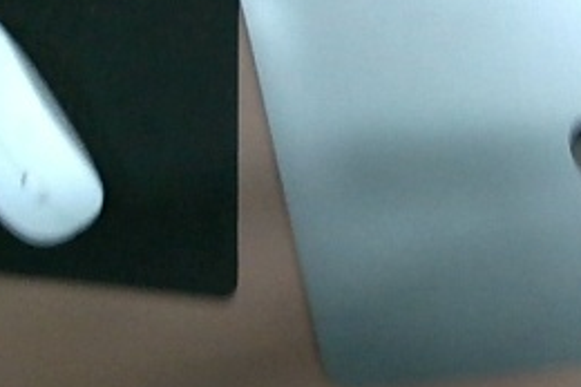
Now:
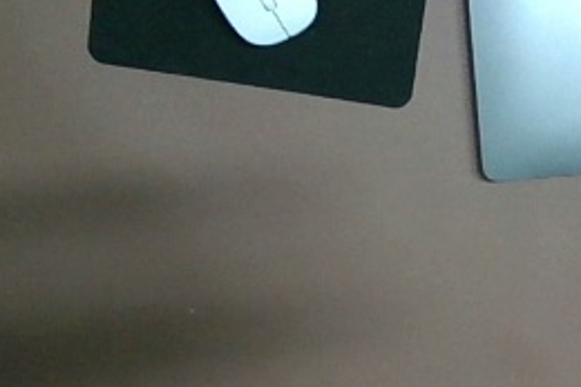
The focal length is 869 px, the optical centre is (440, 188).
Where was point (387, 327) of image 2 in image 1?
out of view
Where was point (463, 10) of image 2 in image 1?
[282, 177]
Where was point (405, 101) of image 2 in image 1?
[233, 290]
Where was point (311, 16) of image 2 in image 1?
[98, 202]
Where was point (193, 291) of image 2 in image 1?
out of view
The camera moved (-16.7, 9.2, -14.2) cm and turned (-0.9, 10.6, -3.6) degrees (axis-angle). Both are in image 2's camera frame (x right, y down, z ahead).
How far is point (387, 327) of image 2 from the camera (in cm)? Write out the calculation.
Same point in image 1: out of view, so can't triangulate
Estimated depth ~ 58.6 cm
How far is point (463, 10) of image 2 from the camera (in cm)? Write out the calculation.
Same point in image 1: (282, 177)
Lens distortion: small
Without the rotation = (282, 177) rotated by (0.9, -10.6, 3.6) degrees = (110, 147)
Disparity in x = 110 - 463 = -353 px
Pixels from centre = 110 - 440 = -330 px
Depth = (focal length * move right - pixels from centre * move ahead) / disparity = (869 * (-16.7) - (-330) * (-14.2)) / (-353) = (-14512.3 - 4686) / (-353) = -19198.3 / (-353) = 54.4 cm
